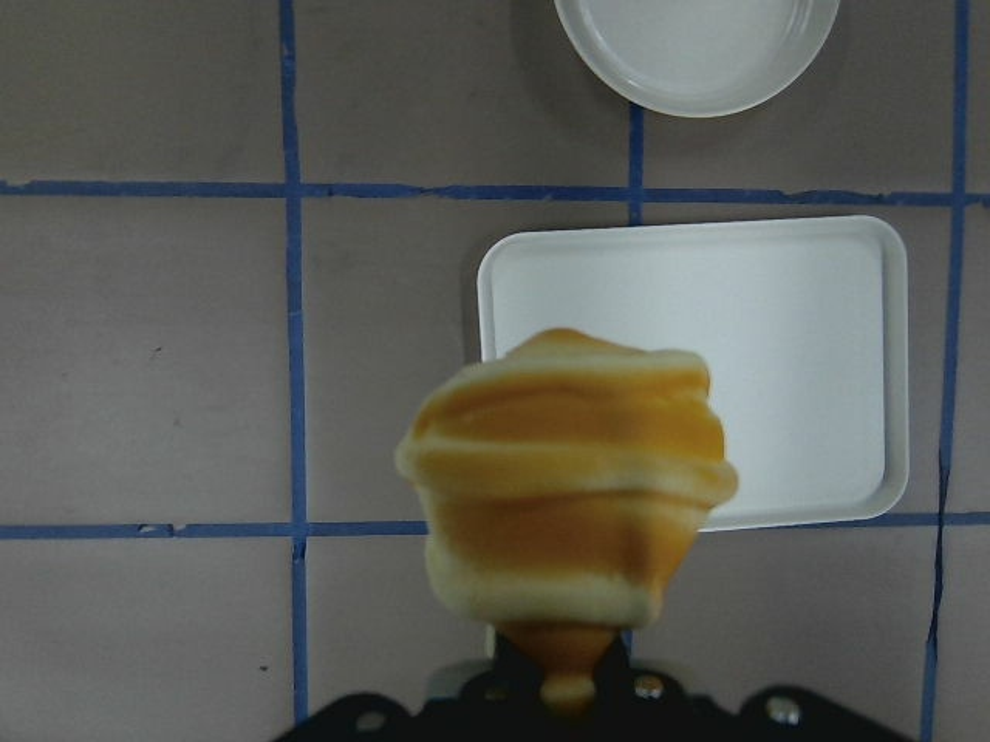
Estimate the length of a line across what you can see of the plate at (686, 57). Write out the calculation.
True size ≈ 15.4 cm
Edges: (583, 58), (812, 58)
Size in pixels = 812 - 583 = 229 px
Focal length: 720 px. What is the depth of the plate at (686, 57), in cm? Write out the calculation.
Depth = focal length * true size / size in pixels = 720 * 15.4 / 229 = 48.4 cm
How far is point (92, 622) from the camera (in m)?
0.506
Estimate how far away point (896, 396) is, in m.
0.520
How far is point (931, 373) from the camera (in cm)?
52.4
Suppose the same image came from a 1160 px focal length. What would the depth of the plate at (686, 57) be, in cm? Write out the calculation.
Depth = focal length * true size / size in pixels = 1160 * 15.4 / 229 = 78.0 cm
